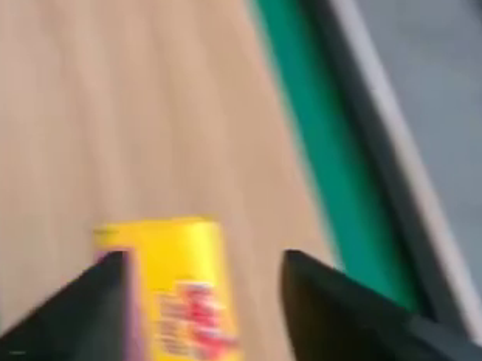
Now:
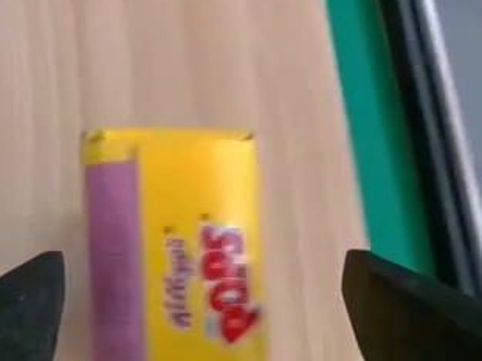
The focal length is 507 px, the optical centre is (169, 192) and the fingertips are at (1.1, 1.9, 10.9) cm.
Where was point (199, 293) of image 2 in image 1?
[186, 331]
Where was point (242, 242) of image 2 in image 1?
[213, 293]
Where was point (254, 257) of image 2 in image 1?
[225, 303]
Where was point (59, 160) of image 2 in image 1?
[76, 251]
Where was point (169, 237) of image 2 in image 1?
[161, 293]
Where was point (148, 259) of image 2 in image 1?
[146, 309]
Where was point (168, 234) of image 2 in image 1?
[160, 291]
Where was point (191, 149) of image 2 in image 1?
[172, 232]
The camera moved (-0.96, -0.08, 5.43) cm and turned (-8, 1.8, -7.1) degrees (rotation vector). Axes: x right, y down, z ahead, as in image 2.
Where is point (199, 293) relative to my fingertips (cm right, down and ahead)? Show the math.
Match in image 1: (186, 331)
Lens distortion: small
With the camera's turn undone = (186, 331) rotated by (8, -1.8, 7.1) degrees = (157, 257)
Disparity in x = 157 - 199 = -42 px
Pixels from centre = 157 - 169 = -12 px
Depth = (focal length × move right - pixels from centre × move ahead) / disparity = (507 × (-0.96) - (-12) × 5.43) / (-42) = (-486.72 - (-65.16)) / (-42) = -421.56 / (-42) = 10.0 cm
Right of the camera = (x - centre x) × depth / focal length = (199 - 169) × 10.0 / 507 = 0.6 cm
Down from the camera = (y - centre y) × depth / focal length = (293 - 192) × 10.0 / 507 = 2.0 cm
Offset = (right, down, depth) - fingertips = (0.6, 2.0, 10.0) - (1.1, 1.9, 10.9) = (-0.5, 0.1, -0.9) cm
Between the fingers? yes
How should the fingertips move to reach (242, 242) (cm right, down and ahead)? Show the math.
Match in image 1: (213, 293)
Lens distortion: small
With the camera's turn undone = (213, 293) rotated by (8, -1.8, 7.1) degrees = (188, 225)
Disparity in x = 188 - 242 = -54 px
Pixels from centre = 188 - 169 = 19 px
Depth = (focal length × move right - pixels from centre × move ahead) / disparity = (507 × (-0.96) - 19 × 5.43) / (-54) = (-486.72 - 103.17) / (-54) = -589.89 / (-54) = 10.9 cm
Right of the camera = (x - centre x) × depth / focal length = (242 - 169) × 10.9 / 507 = 1.6 cm
Down from the camera = (y - centre y) × depth / focal length = (242 - 192) × 10.9 / 507 = 1.1 cm
Offset = (right, down, depth) - fingertips = (1.6, 1.1, 10.9) - (1.1, 1.9, 10.9) = (0.5, -0.8, 0.0) cm
Between the fingers? yes
